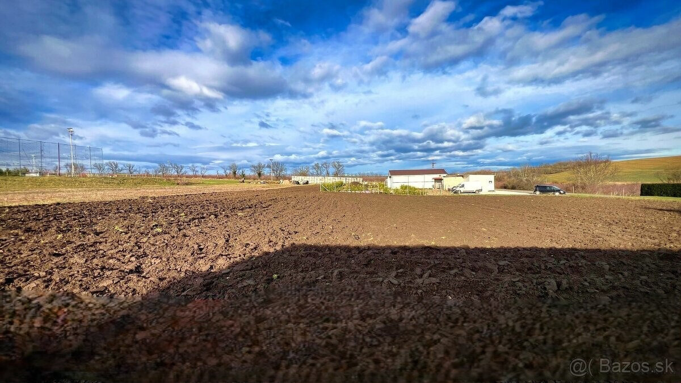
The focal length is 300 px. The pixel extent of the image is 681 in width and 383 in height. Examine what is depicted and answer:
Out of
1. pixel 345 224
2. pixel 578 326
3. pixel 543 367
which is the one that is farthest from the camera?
pixel 345 224

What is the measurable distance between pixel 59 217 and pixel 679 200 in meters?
36.7

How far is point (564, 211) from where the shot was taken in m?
14.2

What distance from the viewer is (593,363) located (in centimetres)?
227

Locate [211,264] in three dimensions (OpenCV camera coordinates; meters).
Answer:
(-2.15, 1.22, 4.98)

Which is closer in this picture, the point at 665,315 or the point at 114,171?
the point at 665,315

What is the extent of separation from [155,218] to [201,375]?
8.69m

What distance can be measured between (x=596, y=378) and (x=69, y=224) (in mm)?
10848

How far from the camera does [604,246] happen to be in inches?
256

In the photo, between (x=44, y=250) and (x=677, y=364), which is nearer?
(x=677, y=364)

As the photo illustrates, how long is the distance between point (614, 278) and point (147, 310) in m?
6.18

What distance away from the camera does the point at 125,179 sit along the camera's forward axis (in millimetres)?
41844

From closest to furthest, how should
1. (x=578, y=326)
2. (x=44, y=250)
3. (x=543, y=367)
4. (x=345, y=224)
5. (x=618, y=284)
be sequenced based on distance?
(x=543, y=367) → (x=578, y=326) → (x=618, y=284) → (x=44, y=250) → (x=345, y=224)

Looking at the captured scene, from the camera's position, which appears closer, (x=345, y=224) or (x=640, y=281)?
(x=640, y=281)

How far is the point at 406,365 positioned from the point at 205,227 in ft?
23.9

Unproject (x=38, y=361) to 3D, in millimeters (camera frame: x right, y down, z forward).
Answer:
(-2519, 1417, 2500)

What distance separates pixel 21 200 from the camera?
610 inches

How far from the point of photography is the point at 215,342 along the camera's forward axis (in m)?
2.69

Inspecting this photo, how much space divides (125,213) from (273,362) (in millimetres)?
10418

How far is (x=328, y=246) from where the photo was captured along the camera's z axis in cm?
625

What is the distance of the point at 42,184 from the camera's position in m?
27.7

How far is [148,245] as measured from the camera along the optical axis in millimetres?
6117

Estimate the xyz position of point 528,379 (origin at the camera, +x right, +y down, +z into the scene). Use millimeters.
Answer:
(1331, 1328, 2117)
